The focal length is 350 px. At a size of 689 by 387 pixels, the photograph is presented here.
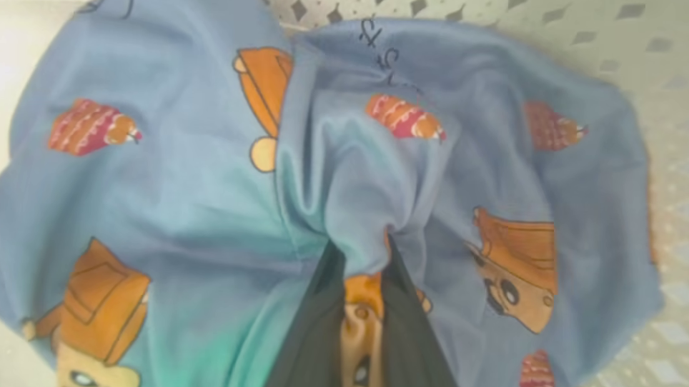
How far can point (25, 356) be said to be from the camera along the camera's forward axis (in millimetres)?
129

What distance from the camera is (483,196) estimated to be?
4.37 inches

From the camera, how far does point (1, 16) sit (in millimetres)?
102

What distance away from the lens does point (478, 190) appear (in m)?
0.11

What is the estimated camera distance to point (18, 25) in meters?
0.10

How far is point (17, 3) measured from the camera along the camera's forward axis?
10.0 centimetres

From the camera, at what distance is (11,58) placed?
111 mm
